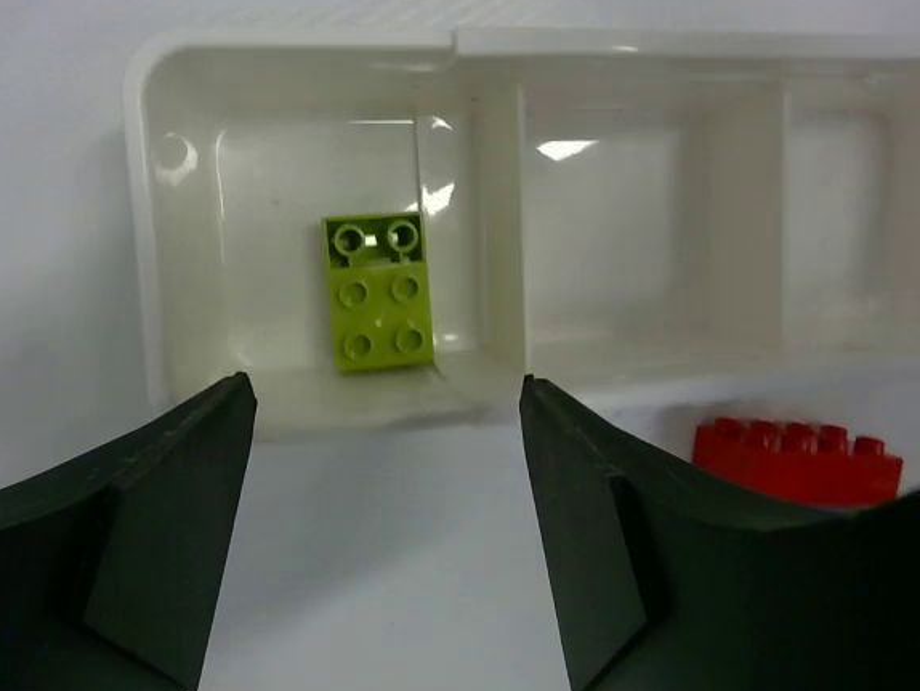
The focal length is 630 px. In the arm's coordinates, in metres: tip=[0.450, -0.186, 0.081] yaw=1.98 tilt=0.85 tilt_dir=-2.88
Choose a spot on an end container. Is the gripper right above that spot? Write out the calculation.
End container: at (199, 282)
Spot straight below the gripper: (367, 370)
Offset right in the picture ≈ -0.048 m
Offset up in the picture ≈ 0.027 m
Picture right, in the arm's axes = (cos(yaw), sin(yaw)) = (cos(1.98), sin(1.98)) = (-0.398, 0.917)
Picture up, in the arm's axes = (-sin(yaw), cos(yaw)) = (-0.917, -0.398)
Move = offset right * picture right + offset up * picture up = -0.048 * (-0.398, 0.917) + 0.027 * (-0.917, -0.398) = (-0.006, -0.055) m
New position = tip + move = (0.450, -0.186) + (-0.006, -0.055) = (0.444, -0.241) m
Length of the move = sqrt((-0.006)^2 + (-0.055)^2) = 0.055 m
Lined up (within 0.02 m)? 0.055 >= 0.02, so no
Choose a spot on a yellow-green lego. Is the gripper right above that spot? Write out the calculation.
Yellow-green lego: at (382, 292)
Spot straight below the gripper: (367, 370)
Offset right in the picture ≈ 0.006 m
Offset up in the picture ≈ 0.024 m
Picture right, in the arm's axes = (cos(yaw), sin(yaw)) = (cos(1.98), sin(1.98)) = (-0.398, 0.917)
Picture up, in the arm's axes = (-sin(yaw), cos(yaw)) = (-0.917, -0.398)
Move = offset right * picture right + offset up * picture up = 0.006 * (-0.398, 0.917) + 0.024 * (-0.917, -0.398) = (-0.024, -0.004) m
New position = tip + move = (0.450, -0.186) + (-0.024, -0.004) = (0.426, -0.190) m
Length of the move = sqrt((-0.024)^2 + (-0.004)^2) = 0.024 m
Lined up (within 0.02 m)? 0.024 >= 0.02, so no
